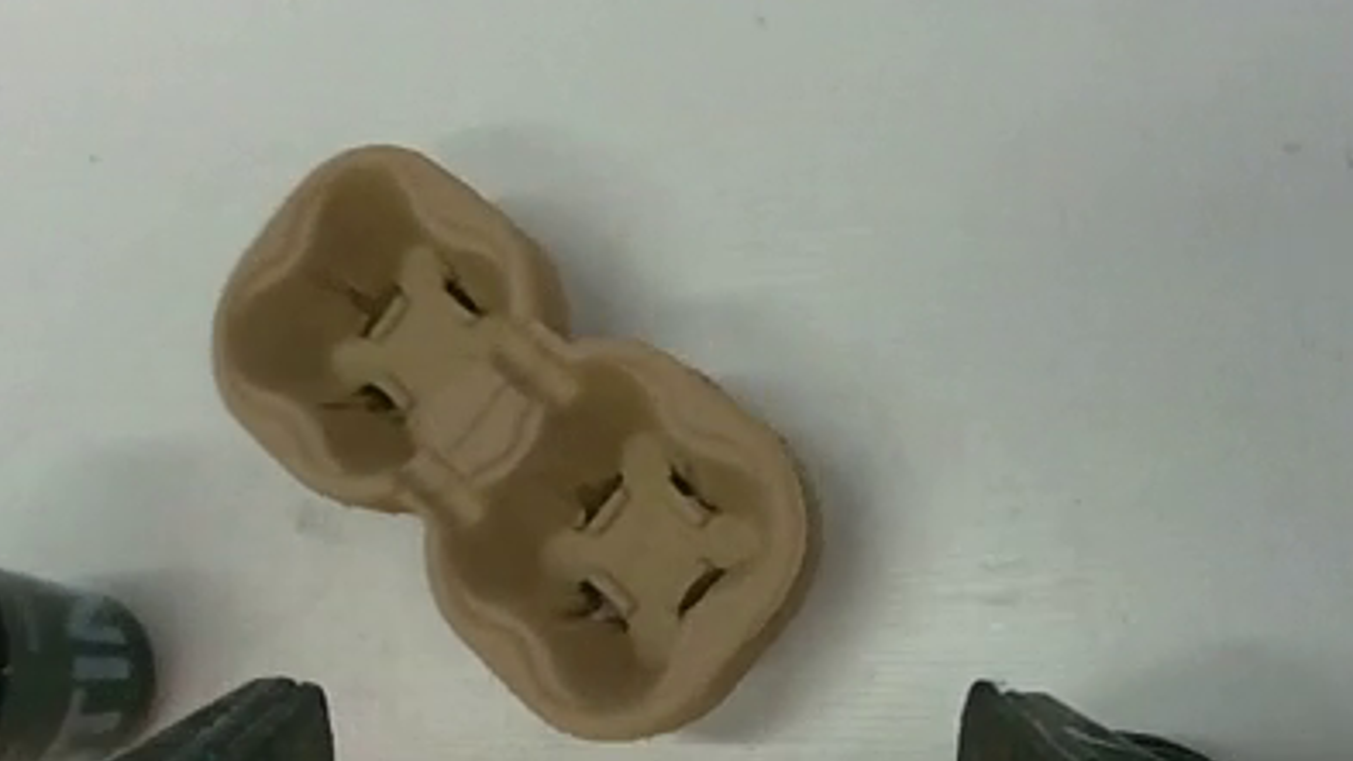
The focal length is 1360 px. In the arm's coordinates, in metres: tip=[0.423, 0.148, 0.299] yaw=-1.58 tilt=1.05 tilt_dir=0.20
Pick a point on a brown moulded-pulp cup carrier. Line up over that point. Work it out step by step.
Brown moulded-pulp cup carrier: pixel (621, 525)
Going straight down, the gripper lands at: (945, 649)
Error right in the image ≈ -0.099 m
Error up in the image ≈ 0.039 m
Image right, in the arm's axes = (cos(yaw), sin(yaw)) = (cos(-1.58), sin(-1.58)) = (-0.009, -1.000)
Image up, in the arm's axes = (-sin(yaw), cos(yaw)) = (1.000, -0.009)
Move = error right × image right + error up × image up = -0.099 × (-0.009, -1.000) + 0.039 × (1.000, -0.009) = (0.040, 0.099) m
Goal = tip + move = (0.423, 0.148) + (0.040, 0.099) = (0.463, 0.247) m
Length of the move = √(0.040² + 0.099²) = 0.107 m
Already lined up (within 0.02 m)? 0.107 ≥ 0.02, so no
